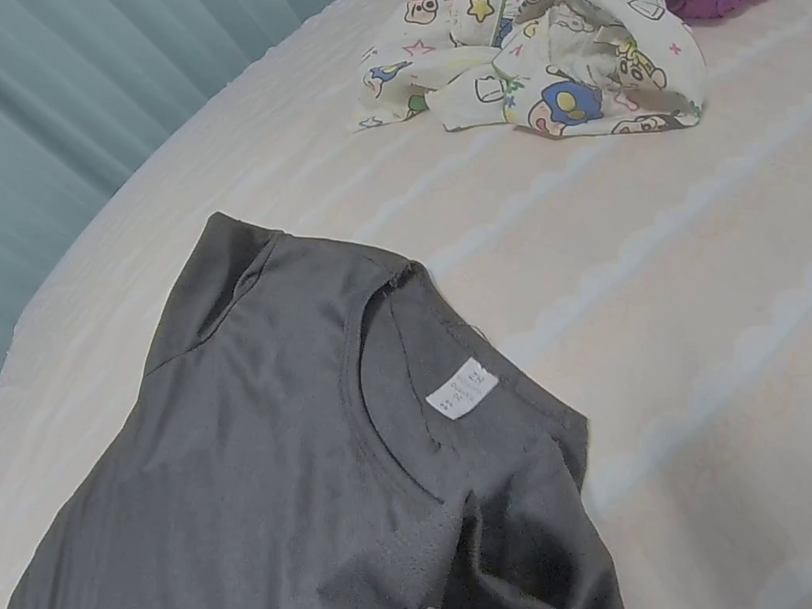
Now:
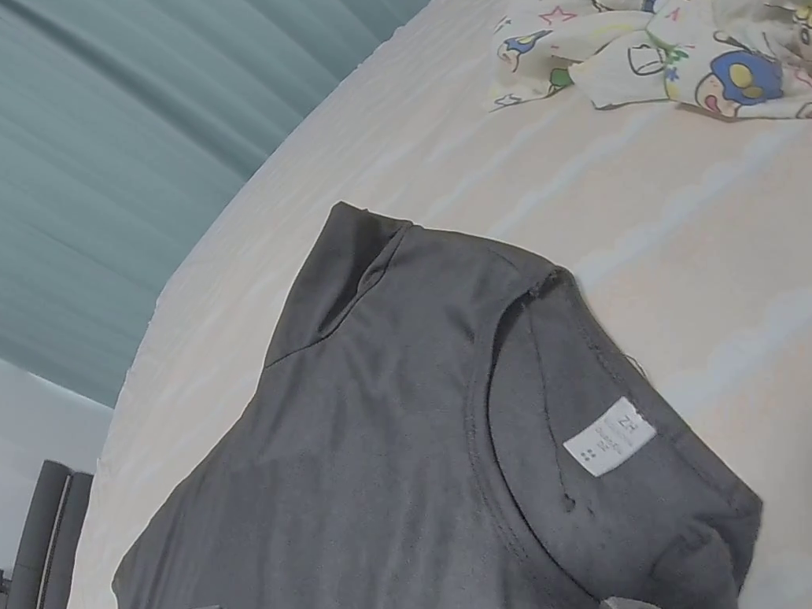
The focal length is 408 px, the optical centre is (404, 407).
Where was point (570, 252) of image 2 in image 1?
[422, 250]
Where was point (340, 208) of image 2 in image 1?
[217, 217]
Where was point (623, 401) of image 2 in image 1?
[471, 361]
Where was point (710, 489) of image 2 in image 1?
[545, 417]
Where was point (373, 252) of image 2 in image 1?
[247, 259]
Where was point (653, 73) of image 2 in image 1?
[495, 101]
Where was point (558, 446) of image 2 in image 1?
[421, 402]
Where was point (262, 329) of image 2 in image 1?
[137, 341]
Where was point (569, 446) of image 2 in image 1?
[430, 400]
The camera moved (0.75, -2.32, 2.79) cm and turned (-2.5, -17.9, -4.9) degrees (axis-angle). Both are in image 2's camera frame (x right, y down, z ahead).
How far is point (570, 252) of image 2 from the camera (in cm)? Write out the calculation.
Same point in image 1: (422, 250)
Lens distortion: too large to triangulate
Depth ≈ 19.9 cm
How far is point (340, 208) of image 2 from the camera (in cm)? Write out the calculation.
Same point in image 1: (217, 217)
Lens distortion: too large to triangulate
Depth ≈ 28.1 cm
